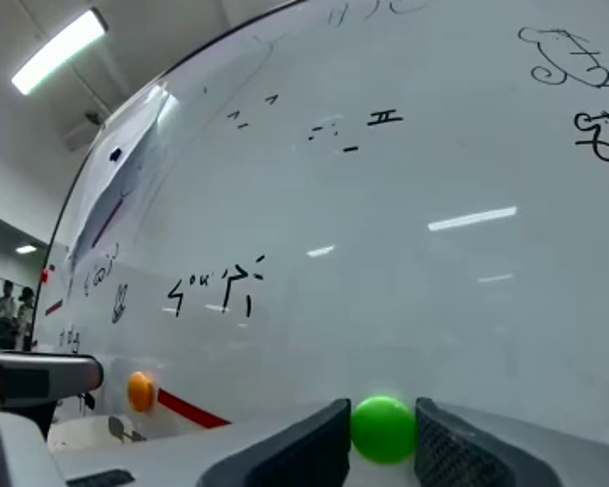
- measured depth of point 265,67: 11.2 in
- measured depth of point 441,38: 7.0 in
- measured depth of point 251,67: 11.9 in
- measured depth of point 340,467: 3.3 in
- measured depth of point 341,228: 5.6 in
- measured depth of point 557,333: 2.7 in
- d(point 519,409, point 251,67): 15.9 in
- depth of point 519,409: 2.6 in
